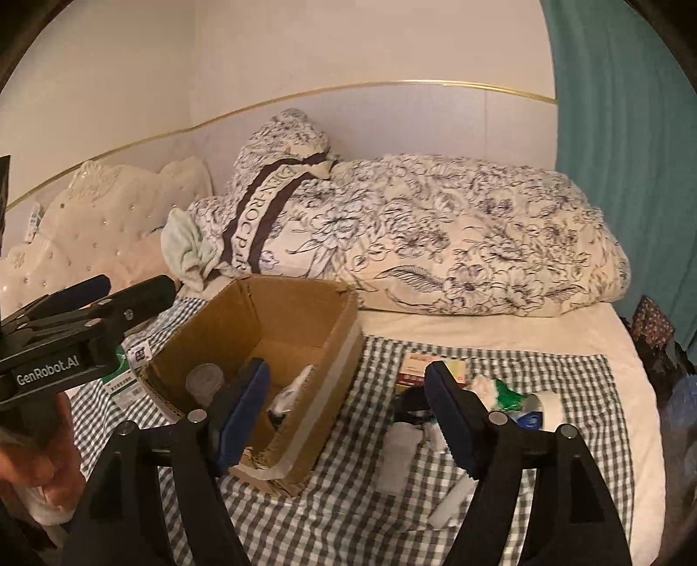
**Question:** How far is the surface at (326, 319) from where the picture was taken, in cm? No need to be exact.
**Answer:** about 44 centimeters

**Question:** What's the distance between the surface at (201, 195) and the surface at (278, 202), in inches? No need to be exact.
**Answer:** about 49 inches

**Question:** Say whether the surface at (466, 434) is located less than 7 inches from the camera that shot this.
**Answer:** yes

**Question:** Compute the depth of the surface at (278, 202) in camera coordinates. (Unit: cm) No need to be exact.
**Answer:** about 59 centimeters

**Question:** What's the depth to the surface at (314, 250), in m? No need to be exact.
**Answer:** about 0.55 meters

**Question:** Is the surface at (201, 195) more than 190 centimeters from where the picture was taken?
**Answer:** no

